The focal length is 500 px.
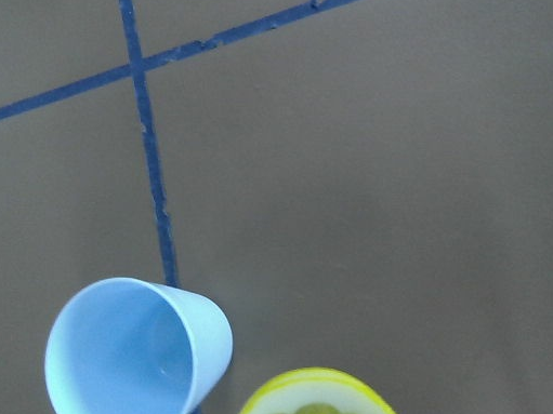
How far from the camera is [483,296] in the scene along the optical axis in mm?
275

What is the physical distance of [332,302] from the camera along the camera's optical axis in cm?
29.3

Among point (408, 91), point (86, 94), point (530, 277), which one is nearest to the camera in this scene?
point (530, 277)

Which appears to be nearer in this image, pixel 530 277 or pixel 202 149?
pixel 530 277

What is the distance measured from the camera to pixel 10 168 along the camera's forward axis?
35.9 cm

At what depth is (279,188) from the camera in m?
0.309

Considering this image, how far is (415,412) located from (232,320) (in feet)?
0.376

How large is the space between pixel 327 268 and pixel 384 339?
0.166 feet

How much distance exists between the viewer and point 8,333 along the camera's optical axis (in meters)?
0.342

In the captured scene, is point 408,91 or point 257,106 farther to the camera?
point 257,106

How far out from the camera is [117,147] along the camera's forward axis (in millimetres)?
340

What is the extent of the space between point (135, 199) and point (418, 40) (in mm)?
205

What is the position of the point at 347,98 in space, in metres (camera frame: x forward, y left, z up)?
(0.306, -0.044, 0.067)

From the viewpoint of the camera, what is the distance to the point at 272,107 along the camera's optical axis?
317 millimetres

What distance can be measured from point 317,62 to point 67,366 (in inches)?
8.79

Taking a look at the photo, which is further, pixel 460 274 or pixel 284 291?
pixel 284 291

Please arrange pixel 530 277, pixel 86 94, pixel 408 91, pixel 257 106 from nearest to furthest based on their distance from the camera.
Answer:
pixel 530 277 → pixel 408 91 → pixel 257 106 → pixel 86 94

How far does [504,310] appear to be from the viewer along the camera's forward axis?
271 mm

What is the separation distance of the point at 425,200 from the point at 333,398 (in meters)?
0.171

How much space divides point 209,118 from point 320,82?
7.6 cm

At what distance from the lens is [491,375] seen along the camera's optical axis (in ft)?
0.882

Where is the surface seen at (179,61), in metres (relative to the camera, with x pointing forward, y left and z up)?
(0.337, 0.066, 0.099)

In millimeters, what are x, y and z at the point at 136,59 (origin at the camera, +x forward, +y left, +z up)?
(345, 97, 103)
